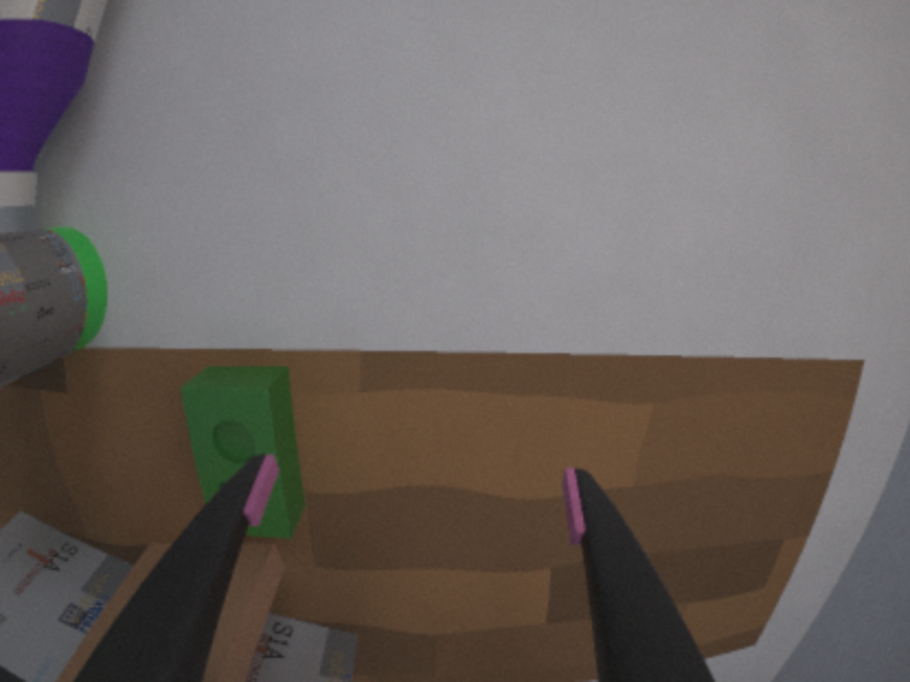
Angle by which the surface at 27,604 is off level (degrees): 90°
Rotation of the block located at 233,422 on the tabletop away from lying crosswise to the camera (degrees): 89°
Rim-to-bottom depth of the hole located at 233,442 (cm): 0.4 centimetres
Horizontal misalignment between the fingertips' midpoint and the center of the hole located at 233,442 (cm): 7.5 centimetres
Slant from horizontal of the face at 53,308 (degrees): 90°
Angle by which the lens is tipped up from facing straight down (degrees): 15°
